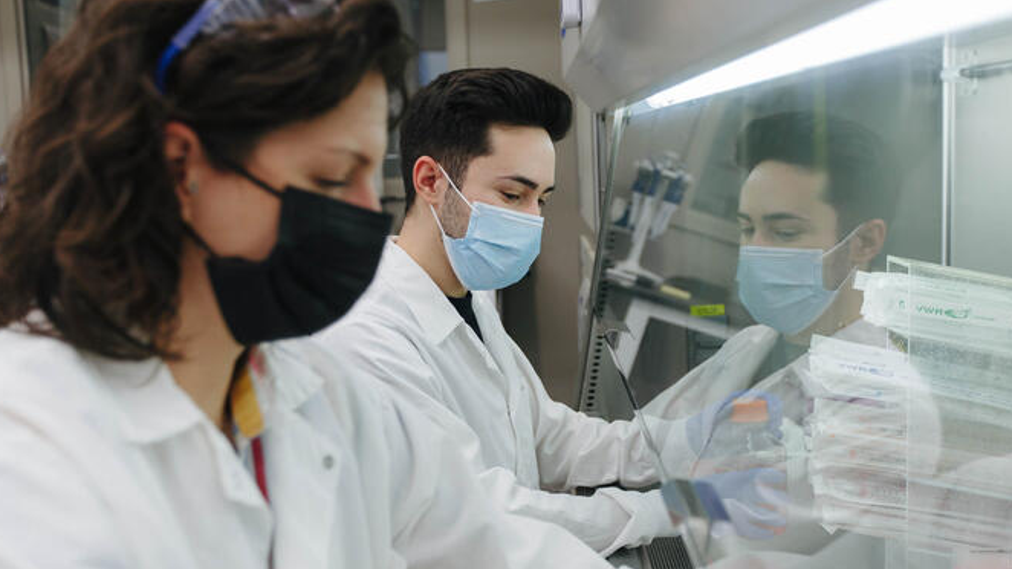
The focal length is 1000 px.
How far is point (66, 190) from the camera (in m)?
0.684
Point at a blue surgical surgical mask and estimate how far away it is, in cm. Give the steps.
Position in the image: (493, 245)
Endpoints: (444, 239), (540, 250)
Size in the image = sqrt((540 - 444)^2 + (250 - 239)^2) = 97 px
Actual size: about 12.1 cm
Depth = focal length * actual size / size in the image = 1000 * 12.1 / 97 = 124.7 cm
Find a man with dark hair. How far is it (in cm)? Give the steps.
Position in the image: (459, 317)
Endpoints: (427, 87), (564, 560)
Size in the image = sqrt((564 - 427)^2 + (560 - 87)^2) = 492 px
Actual size: about 61.7 cm
Depth = focal length * actual size / size in the image = 1000 * 61.7 / 492 = 125.4 cm
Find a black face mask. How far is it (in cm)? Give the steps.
Position in the image: (300, 268)
Endpoints: (223, 320), (382, 213)
Size in the image = sqrt((382 - 223)^2 + (320 - 213)^2) = 192 px
Actual size: about 14.1 cm
Depth = focal length * actual size / size in the image = 1000 * 14.1 / 192 = 73.4 cm
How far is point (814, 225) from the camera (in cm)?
95.3
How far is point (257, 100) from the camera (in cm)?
67.9
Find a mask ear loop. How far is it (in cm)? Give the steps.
Position in the image: (457, 193)
Endpoints: (442, 165), (447, 236)
Size in the image = sqrt((447 - 442)^2 + (236 - 165)^2) = 71 px
Actual size: about 8.7 cm
Depth = focal length * actual size / size in the image = 1000 * 8.7 / 71 = 122.5 cm
